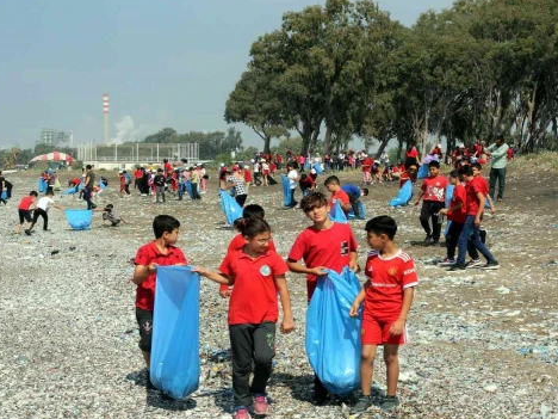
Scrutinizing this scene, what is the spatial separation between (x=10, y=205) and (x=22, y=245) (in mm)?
20388

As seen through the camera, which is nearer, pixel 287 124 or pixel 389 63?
pixel 389 63

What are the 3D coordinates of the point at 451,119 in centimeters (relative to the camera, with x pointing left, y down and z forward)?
(-1262, -655, 5984)

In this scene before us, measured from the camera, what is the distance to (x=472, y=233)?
515 inches

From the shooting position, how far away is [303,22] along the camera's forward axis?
47.4 m

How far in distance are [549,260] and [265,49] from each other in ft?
121

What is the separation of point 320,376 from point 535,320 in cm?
431

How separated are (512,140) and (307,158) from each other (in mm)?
17489

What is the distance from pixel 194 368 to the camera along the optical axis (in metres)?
6.52

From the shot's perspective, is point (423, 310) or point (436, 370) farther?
point (423, 310)

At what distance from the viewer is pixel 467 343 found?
8842 mm

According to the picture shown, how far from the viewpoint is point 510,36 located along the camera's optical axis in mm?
43999

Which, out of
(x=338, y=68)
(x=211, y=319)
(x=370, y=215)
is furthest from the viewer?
(x=338, y=68)

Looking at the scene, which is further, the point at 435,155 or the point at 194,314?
the point at 435,155

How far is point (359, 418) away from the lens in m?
6.36

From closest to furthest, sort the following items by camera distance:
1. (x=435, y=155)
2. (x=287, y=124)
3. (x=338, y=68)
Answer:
1. (x=435, y=155)
2. (x=338, y=68)
3. (x=287, y=124)

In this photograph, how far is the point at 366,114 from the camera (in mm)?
51641

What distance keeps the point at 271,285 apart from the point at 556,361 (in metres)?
3.34

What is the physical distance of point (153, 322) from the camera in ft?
22.0

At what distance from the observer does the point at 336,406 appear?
668 centimetres

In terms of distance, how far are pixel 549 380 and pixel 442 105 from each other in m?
46.0

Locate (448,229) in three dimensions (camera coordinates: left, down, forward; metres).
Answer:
(-2.94, 0.35, 14.13)

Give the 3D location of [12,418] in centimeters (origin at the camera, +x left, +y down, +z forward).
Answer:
(215, 168, 665)
